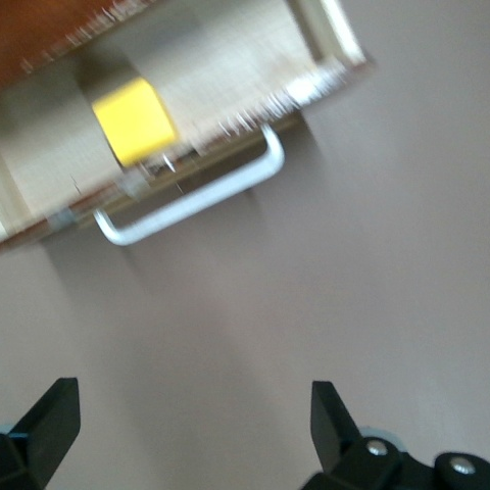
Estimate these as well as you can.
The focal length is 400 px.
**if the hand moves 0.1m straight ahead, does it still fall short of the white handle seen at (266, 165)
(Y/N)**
Y

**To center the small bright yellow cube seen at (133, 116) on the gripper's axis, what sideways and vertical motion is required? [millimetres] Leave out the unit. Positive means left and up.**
[59, 143]

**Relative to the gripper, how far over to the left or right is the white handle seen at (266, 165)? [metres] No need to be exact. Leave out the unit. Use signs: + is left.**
-0.05

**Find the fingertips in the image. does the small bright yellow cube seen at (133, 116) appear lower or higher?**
higher

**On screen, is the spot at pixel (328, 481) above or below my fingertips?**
below

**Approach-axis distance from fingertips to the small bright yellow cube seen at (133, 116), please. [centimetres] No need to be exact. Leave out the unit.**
16

